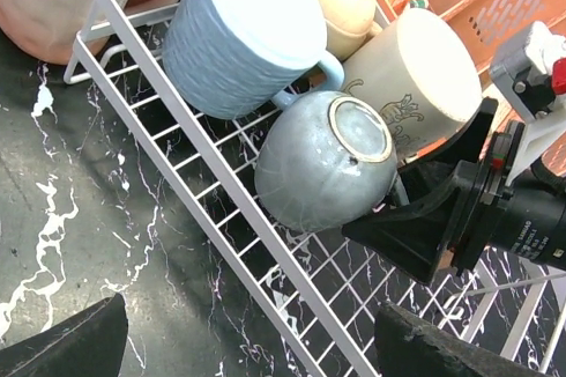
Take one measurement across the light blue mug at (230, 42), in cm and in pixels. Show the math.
Real size ≈ 12.0 cm
Edges: (162, 57), (325, 22)
Size in the image = √((325 − 162)² + (57 − 22)²) = 167 px
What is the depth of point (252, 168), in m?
0.420
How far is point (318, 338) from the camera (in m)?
0.416
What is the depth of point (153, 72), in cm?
26.4
